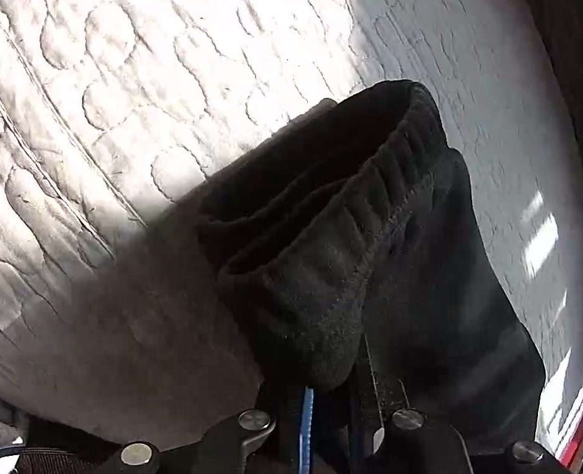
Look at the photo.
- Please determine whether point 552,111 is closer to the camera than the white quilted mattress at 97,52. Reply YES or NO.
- NO
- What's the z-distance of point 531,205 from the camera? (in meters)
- around 0.27 m
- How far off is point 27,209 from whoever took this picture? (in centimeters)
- around 11 cm
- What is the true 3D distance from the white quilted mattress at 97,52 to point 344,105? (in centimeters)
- around 9 cm
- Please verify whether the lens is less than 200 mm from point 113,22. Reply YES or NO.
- YES
